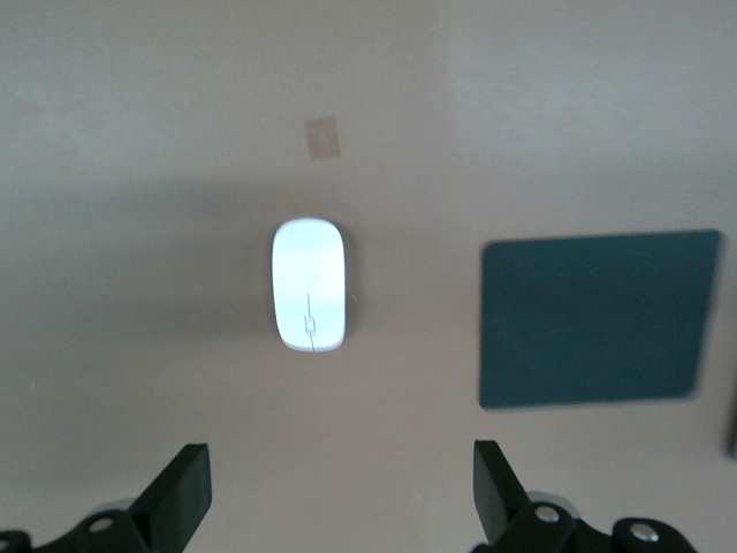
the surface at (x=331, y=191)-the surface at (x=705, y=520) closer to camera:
The surface at (x=331, y=191)
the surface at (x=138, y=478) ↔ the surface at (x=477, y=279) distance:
0.38 m
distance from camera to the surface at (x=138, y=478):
0.44 m
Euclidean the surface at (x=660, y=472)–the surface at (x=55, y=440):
0.59 m
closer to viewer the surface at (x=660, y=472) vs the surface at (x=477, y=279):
The surface at (x=477, y=279)
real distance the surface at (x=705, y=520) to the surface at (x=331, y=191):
0.51 m
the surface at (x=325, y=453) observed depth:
0.43 m
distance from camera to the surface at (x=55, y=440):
0.42 m
